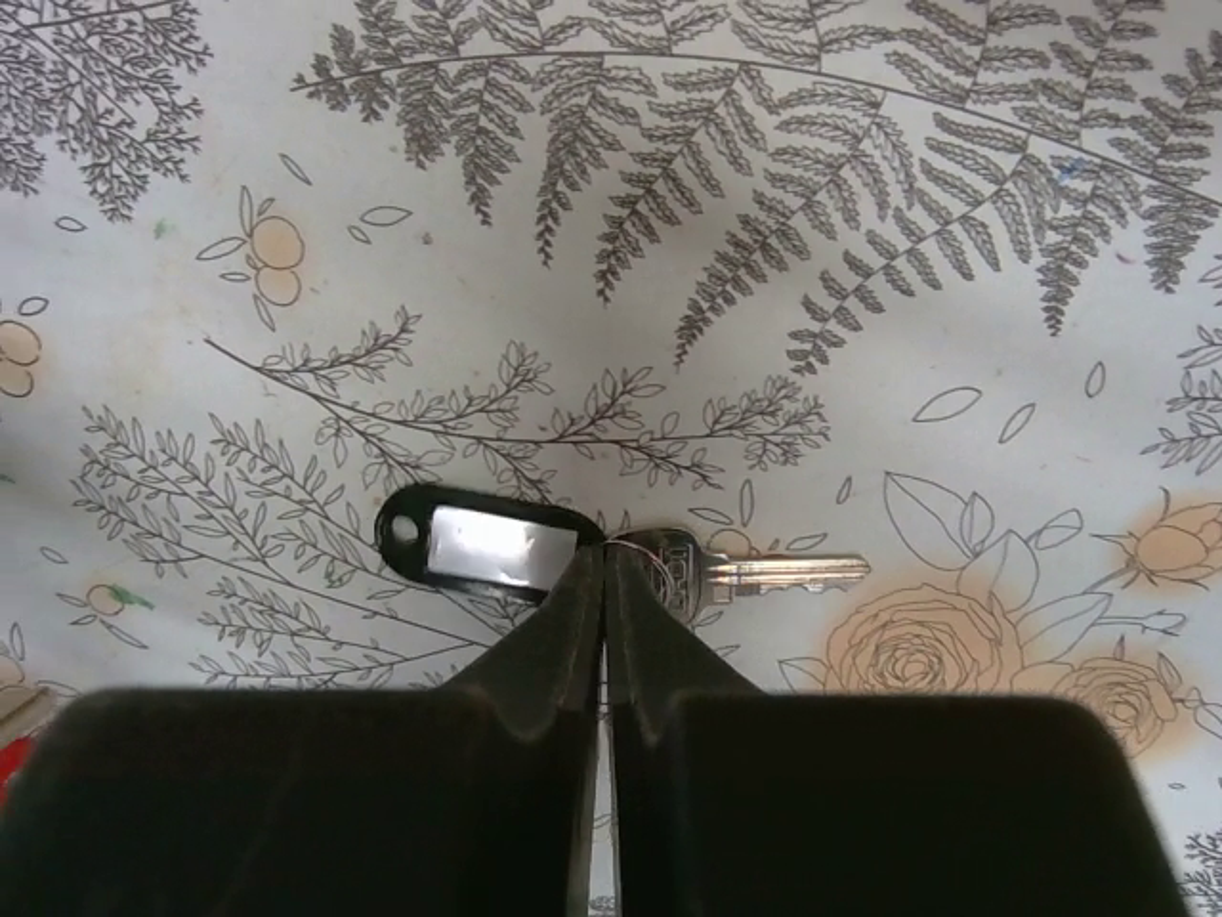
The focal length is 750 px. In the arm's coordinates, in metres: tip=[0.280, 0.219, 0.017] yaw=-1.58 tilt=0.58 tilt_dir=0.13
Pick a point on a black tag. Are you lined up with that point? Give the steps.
Black tag: at (478, 543)
Going straight down, the gripper lands at: (607, 552)
Error right in the image: about -0.026 m
Error up in the image: about 0.003 m
Image right, in the arm's axes = (cos(yaw), sin(yaw)) = (cos(-1.58), sin(-1.58)) = (-0.009, -1.000)
Image up, in the arm's axes = (-sin(yaw), cos(yaw)) = (1.000, -0.009)
Move = error right * image right + error up * image up = -0.026 * (-0.009, -1.000) + 0.003 * (1.000, -0.009) = (0.003, 0.026) m
Target = tip + move = (0.280, 0.219) + (0.003, 0.026) = (0.283, 0.245) m
Distance to move = sqrt(0.003^2 + 0.026^2) = 0.026 m
Lined up (within 0.02 m)? 0.026 >= 0.02, so no
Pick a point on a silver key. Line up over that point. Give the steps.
Silver key: at (764, 570)
Going straight down, the gripper lands at: (607, 552)
Error right in the image: about 0.032 m
Error up in the image: about -0.003 m
Image right, in the arm's axes = (cos(yaw), sin(yaw)) = (cos(-1.58), sin(-1.58)) = (-0.009, -1.000)
Image up, in the arm's axes = (-sin(yaw), cos(yaw)) = (1.000, -0.009)
Move = error right * image right + error up * image up = 0.032 * (-0.009, -1.000) + (-0.003) * (1.000, -0.009) = (-0.003, -0.032) m
Target = tip + move = (0.280, 0.219) + (-0.003, -0.032) = (0.277, 0.187) m
Distance to move = sqrt((-0.003)^2 + (-0.032)^2) = 0.032 m
Already lined up (within 0.02 m)? 0.032 >= 0.02, so no
